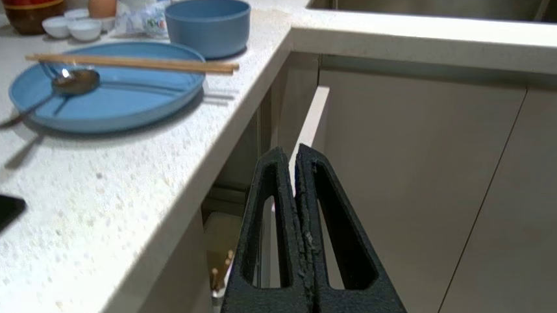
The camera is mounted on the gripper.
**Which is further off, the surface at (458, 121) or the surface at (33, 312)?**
The surface at (458, 121)

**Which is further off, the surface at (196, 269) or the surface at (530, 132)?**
The surface at (530, 132)

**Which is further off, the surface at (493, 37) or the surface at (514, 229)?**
The surface at (514, 229)

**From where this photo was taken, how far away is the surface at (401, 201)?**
About 0.844 meters

